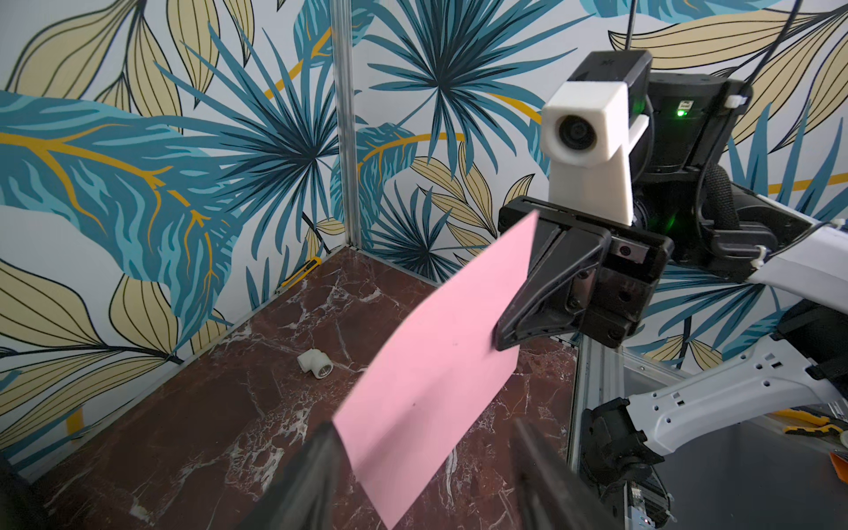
What forward distance along the approach axis separates the fingertips from the paper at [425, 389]? ~2.4 centimetres
